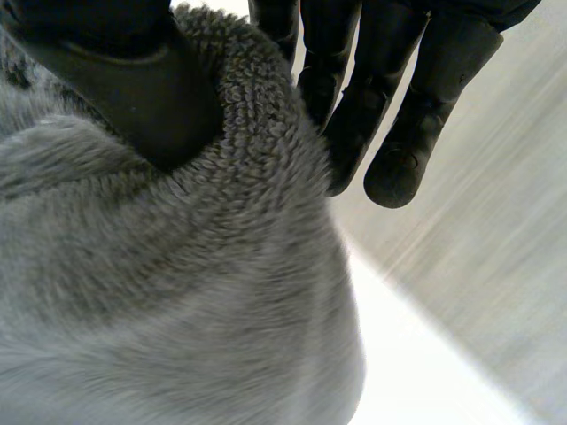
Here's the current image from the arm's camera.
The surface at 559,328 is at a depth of 46.8 centimetres.
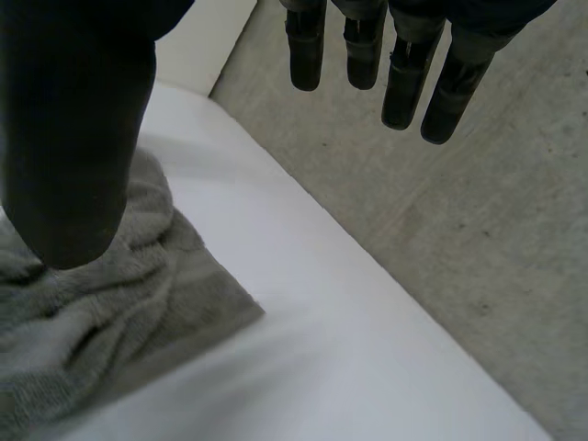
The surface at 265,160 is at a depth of 80.0 centimetres.
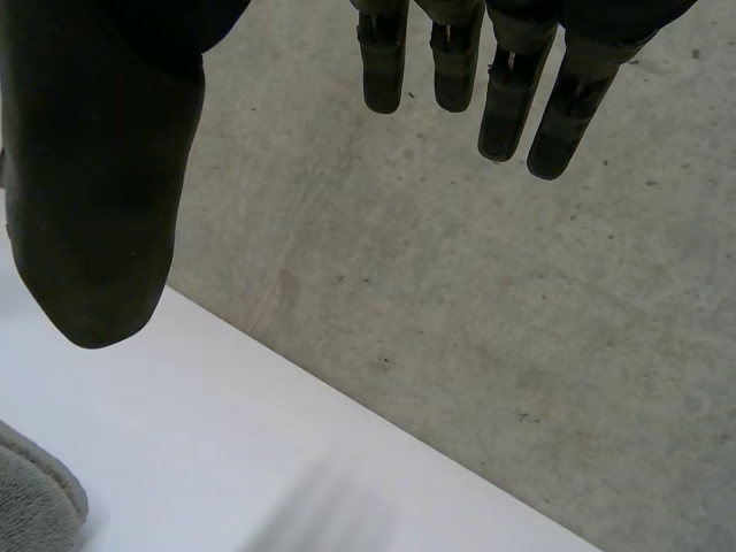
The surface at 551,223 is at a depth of 58.3 centimetres.
